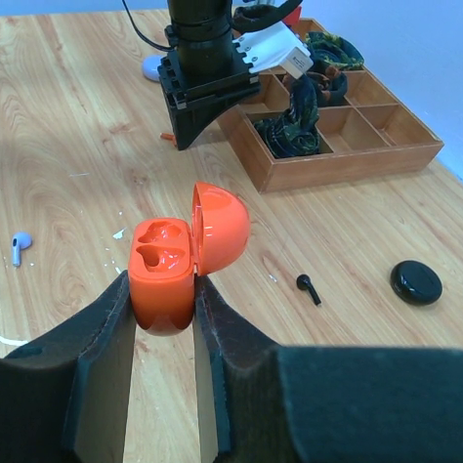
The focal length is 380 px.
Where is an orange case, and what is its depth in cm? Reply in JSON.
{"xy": [170, 249], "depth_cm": 12.2}
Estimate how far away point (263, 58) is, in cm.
38.4
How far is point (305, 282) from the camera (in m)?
0.37
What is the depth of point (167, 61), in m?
0.41
